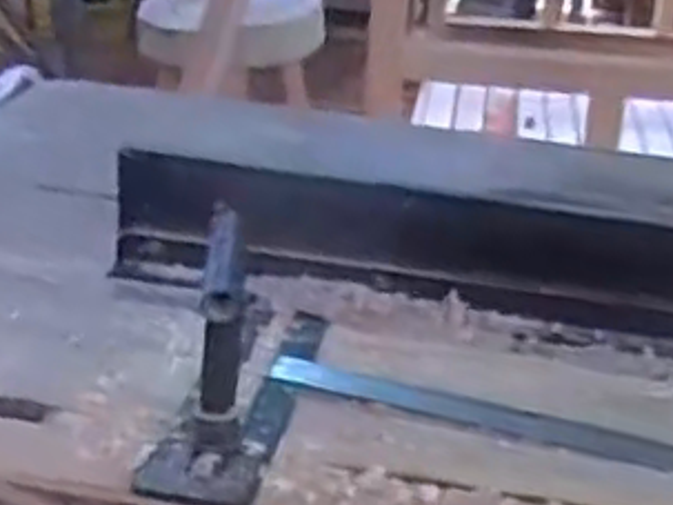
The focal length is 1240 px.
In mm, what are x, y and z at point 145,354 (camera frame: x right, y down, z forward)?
(-117, 63, 760)

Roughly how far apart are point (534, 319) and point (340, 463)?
0.223 meters

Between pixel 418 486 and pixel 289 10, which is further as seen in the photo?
pixel 289 10

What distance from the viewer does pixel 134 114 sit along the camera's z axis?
3.450 ft

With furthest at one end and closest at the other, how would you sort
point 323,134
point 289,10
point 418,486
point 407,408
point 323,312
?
point 289,10 > point 323,134 > point 323,312 > point 407,408 > point 418,486

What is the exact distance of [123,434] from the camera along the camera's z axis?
0.676m

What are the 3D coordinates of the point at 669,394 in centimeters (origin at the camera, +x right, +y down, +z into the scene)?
(20.6, 8.8, 76.1)

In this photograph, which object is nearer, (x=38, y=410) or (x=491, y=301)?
(x=38, y=410)

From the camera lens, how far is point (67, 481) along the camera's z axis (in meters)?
0.653

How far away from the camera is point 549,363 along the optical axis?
2.563 feet

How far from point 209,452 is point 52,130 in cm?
46.1

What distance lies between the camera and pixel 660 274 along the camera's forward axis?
812 mm

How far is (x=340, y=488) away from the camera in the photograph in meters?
0.639

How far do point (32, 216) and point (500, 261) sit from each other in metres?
0.341

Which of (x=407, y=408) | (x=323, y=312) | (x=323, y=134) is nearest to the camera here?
(x=407, y=408)

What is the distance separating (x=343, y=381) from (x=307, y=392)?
2.6cm

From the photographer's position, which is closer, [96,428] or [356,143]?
[96,428]

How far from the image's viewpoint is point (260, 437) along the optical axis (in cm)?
68.0

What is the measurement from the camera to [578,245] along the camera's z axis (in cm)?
82.5

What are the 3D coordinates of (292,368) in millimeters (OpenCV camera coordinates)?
(-27, 71, 756)

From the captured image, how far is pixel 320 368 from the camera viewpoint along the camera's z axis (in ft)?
2.490

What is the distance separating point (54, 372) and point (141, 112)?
370mm

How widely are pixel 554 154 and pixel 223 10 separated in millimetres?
781
